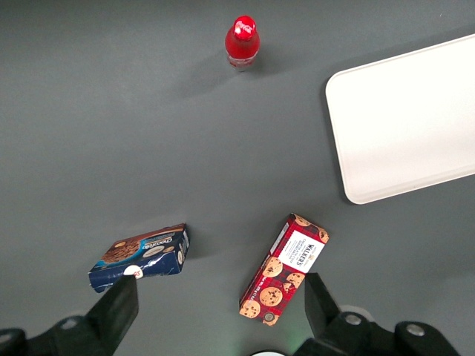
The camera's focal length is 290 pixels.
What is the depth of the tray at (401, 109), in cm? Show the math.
True span ~ 26.7 cm
Edges: (394, 57), (429, 185)
Span in the image = sqrt((429 - 394)**2 + (185 - 57)**2) = 133 px
Distance from the camera = focal length * true span / span in the image = 290 * 26.7 / 133 = 58.2 cm
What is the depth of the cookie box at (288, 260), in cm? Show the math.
True span ~ 23.2 cm
Edges: (255, 318), (311, 223)
Span in the image = sqrt((311 - 255)**2 + (318 - 223)**2) = 110 px
Distance from the camera = focal length * true span / span in the image = 290 * 23.2 / 110 = 61.2 cm
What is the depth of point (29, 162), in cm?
56.2
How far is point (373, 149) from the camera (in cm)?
57.1
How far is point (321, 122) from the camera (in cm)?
55.9
